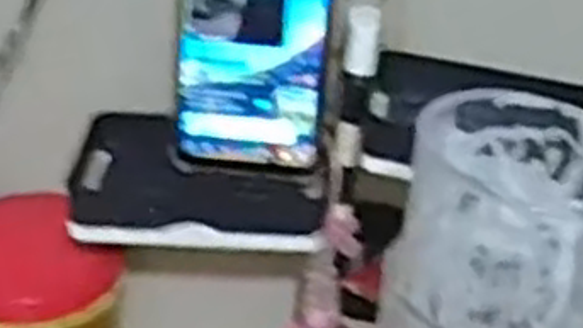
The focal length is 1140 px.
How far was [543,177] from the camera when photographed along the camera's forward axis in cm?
41.9

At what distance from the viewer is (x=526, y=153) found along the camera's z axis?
41.9cm

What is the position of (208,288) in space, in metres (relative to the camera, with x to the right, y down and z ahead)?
(-0.053, 0.079, 0.726)

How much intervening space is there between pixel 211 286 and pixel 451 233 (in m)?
0.32

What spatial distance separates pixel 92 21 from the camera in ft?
1.92

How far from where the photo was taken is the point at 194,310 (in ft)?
2.40

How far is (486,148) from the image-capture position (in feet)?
1.38

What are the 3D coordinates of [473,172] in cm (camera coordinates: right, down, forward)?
(6.6, 0.3, 42.2)

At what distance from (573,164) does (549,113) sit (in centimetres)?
2.0

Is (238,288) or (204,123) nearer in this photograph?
(204,123)

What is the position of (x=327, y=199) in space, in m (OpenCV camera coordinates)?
(0.017, 0.017, 0.562)

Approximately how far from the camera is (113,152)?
59.2cm

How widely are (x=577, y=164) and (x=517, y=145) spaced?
22 mm

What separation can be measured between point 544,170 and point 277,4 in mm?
180

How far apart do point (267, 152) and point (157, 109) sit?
0.206 ft

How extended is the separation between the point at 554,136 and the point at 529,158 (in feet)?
0.04

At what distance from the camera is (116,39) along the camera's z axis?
0.58 metres

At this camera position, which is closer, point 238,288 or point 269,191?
point 269,191

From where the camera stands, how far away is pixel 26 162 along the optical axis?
610 millimetres

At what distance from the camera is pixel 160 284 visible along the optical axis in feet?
2.39
